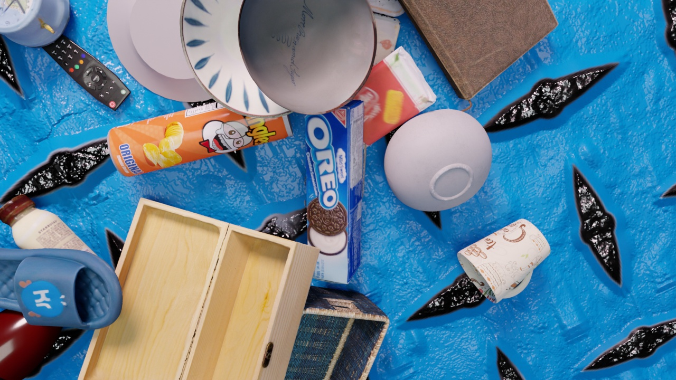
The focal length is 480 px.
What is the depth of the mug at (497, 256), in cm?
65.6
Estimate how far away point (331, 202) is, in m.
0.57
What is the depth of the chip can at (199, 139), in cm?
59.3
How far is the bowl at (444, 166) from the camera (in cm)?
59.1
